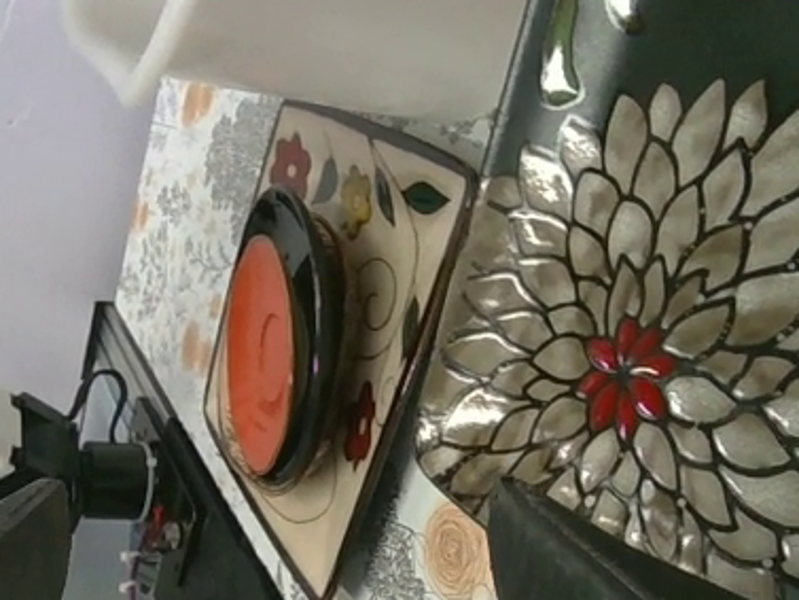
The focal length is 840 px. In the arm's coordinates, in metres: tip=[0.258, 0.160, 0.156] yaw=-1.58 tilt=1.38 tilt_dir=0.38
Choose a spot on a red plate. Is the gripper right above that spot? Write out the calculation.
Red plate: at (259, 327)
Going straight down, the gripper lands at: (658, 523)
Error right in the image ≈ -0.234 m
Error up in the image ≈ 0.121 m
Image right, in the arm's axes = (cos(yaw), sin(yaw)) = (cos(-1.58), sin(-1.58)) = (-0.009, -1.000)
Image up, in the arm's axes = (-sin(yaw), cos(yaw)) = (1.000, -0.009)
Move = error right * image right + error up * image up = -0.234 * (-0.009, -1.000) + 0.121 * (1.000, -0.009) = (0.123, 0.233) m
Goal = tip + move = (0.258, 0.160) + (0.123, 0.233) = (0.381, 0.393) m
Length of the move = sqrt(0.123^2 + 0.233^2) = 0.263 m
Lined up (within 0.02 m)? 0.263 >= 0.02, so no
